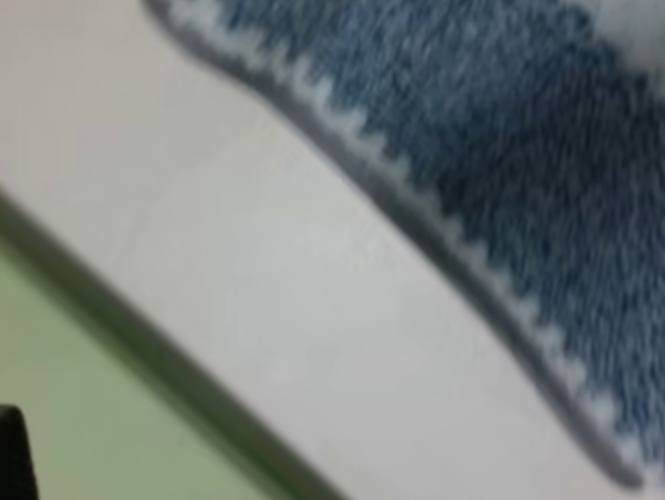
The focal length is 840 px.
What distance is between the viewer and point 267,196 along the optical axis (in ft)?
0.796

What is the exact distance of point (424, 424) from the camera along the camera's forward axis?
0.243m

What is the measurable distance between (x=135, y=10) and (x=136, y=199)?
0.056 m

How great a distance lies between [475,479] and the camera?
242mm

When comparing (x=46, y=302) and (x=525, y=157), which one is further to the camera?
(x=46, y=302)

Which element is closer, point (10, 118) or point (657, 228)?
point (657, 228)

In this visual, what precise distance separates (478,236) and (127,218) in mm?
122

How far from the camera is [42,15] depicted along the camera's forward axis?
0.837ft

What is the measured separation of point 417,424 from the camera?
0.244m

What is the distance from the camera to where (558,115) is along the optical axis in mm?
181

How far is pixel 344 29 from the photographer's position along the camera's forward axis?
0.604 feet

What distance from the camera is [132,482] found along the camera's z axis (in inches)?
11.32

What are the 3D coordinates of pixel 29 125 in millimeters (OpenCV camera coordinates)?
(-95, -39, 269)

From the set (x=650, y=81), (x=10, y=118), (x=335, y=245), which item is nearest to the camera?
(x=650, y=81)

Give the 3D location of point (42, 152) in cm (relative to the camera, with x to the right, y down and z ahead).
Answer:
(-9.2, -3.1, 27.0)

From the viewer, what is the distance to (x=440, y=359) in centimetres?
23.5

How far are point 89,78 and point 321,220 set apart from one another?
0.083m

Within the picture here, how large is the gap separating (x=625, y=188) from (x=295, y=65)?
7.7 centimetres

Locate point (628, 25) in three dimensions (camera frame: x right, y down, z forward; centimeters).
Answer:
(6.2, -4.7, 17.7)

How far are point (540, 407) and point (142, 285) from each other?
12.8 cm

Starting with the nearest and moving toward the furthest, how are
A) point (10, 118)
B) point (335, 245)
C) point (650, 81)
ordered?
point (650, 81) → point (335, 245) → point (10, 118)

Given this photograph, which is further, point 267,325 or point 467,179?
point 267,325

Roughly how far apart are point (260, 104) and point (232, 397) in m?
0.094
